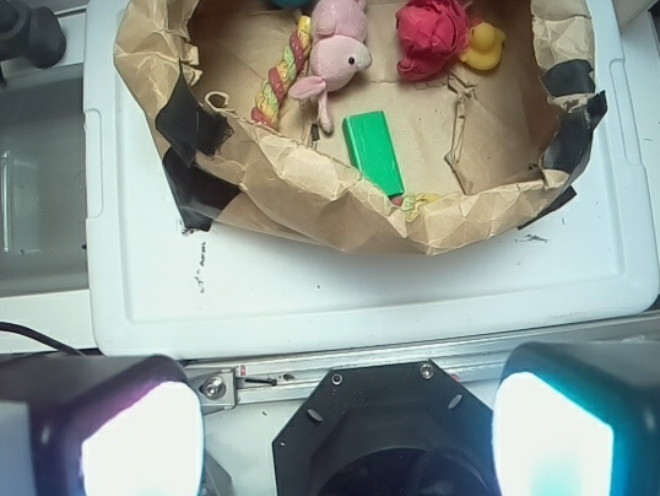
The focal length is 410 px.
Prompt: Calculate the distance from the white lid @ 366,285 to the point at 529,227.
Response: 125 millimeters

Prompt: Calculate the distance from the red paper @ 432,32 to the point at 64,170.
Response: 282 millimeters

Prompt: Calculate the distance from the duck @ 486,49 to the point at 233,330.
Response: 266 millimeters

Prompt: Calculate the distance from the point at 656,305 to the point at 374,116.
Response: 252 millimeters

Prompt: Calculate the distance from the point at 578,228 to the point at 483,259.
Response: 75 millimeters

